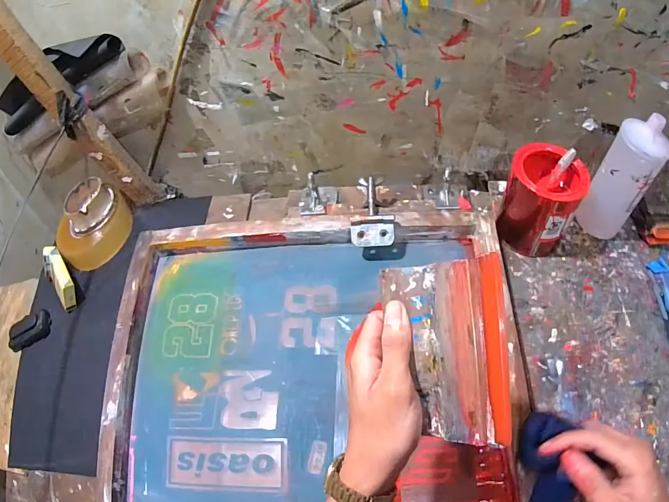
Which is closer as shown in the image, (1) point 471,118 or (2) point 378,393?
(2) point 378,393

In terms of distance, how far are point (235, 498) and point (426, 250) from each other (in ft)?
1.430

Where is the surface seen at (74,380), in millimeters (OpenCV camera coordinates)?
(-437, 184, 586)

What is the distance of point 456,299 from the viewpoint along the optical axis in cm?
26.7

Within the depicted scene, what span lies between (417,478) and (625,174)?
498mm

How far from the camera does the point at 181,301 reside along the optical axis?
62.3cm

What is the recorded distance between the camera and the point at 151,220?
0.738m

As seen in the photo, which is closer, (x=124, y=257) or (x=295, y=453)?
(x=295, y=453)

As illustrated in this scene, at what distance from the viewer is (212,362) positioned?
0.561 meters

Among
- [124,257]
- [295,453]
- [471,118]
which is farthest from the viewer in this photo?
[124,257]

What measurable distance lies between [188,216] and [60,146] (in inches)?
12.33

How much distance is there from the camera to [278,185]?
0.774 m

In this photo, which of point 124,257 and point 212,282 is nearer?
point 212,282

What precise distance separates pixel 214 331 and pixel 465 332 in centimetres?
41.7

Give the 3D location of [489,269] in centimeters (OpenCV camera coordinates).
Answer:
(10.0, 1.1, 26.6)

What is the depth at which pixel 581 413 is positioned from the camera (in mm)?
456

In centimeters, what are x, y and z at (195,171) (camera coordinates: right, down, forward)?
(-25.6, -14.8, 74.8)

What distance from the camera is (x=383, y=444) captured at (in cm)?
26.5

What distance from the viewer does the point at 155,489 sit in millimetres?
470

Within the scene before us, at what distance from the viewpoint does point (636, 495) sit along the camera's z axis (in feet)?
0.702

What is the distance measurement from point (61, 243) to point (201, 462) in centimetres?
50.5

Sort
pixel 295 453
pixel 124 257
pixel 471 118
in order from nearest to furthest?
pixel 295 453 → pixel 471 118 → pixel 124 257

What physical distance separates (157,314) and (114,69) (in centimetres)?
37.5
